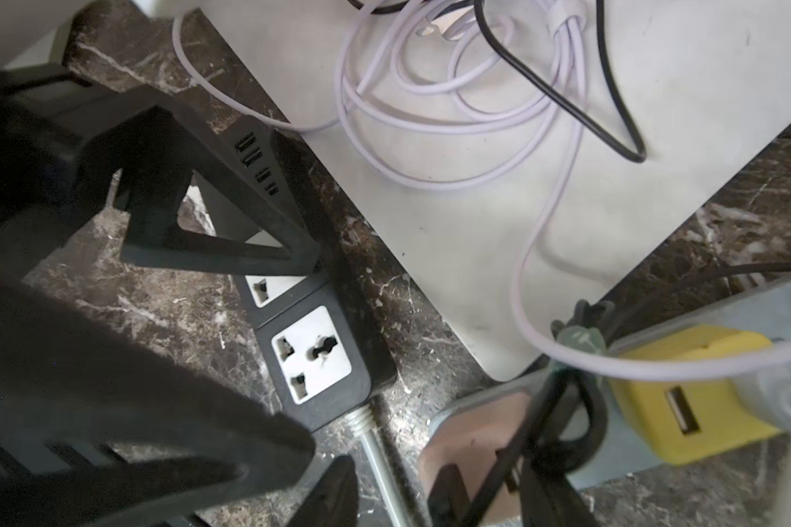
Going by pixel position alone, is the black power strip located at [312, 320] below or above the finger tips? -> above
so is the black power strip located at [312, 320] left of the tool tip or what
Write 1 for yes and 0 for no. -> 1
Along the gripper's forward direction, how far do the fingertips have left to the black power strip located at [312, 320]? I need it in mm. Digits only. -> 87
